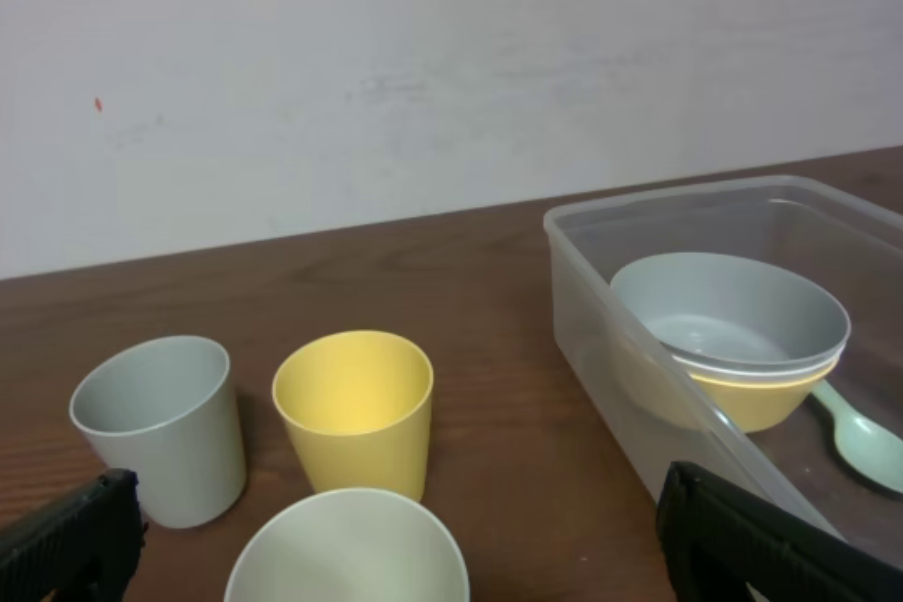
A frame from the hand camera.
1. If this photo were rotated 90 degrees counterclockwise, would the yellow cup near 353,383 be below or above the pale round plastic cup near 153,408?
above
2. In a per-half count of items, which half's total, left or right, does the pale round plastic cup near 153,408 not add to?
right
